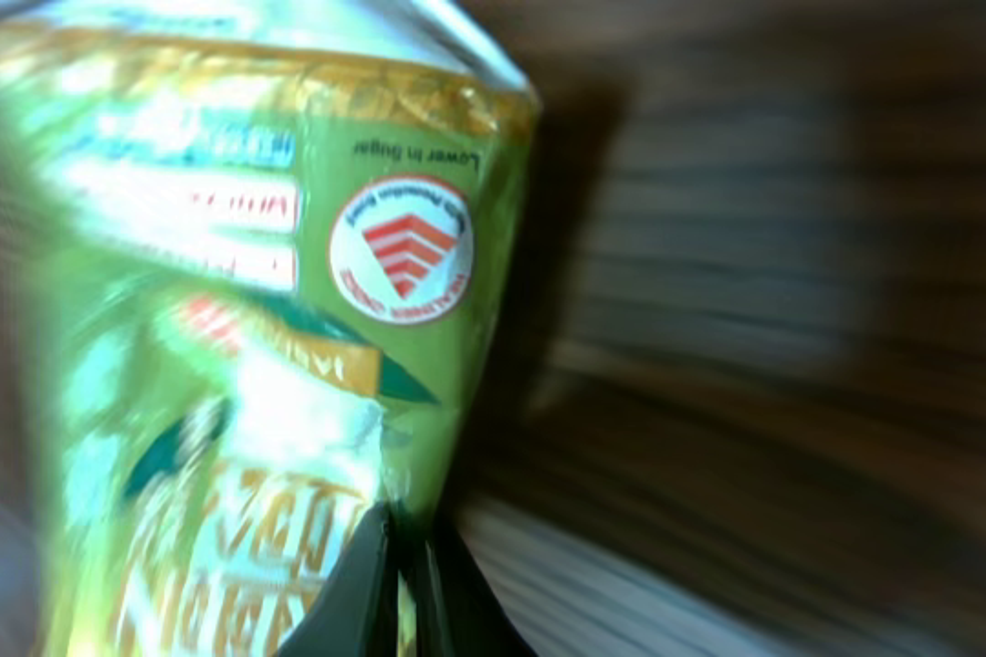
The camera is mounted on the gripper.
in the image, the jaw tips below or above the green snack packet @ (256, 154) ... below
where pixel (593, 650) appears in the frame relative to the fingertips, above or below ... below
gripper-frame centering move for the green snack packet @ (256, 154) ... 2.8 centimetres left / 5.4 centimetres up
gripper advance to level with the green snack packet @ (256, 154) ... 4.2 centimetres
